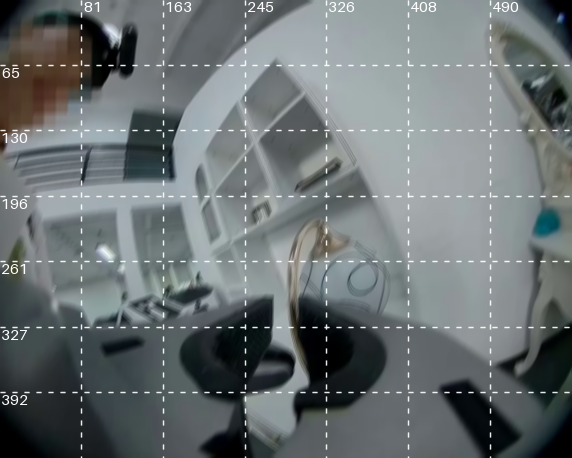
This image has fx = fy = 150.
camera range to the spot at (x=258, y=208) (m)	0.94
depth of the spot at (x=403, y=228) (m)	0.44
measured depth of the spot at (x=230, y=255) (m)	0.98
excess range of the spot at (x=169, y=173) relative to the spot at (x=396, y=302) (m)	1.78
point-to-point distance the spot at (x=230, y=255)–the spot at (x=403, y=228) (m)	0.97
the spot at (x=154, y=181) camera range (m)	1.88
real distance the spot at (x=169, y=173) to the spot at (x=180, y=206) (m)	0.81
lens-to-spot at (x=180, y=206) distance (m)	2.16
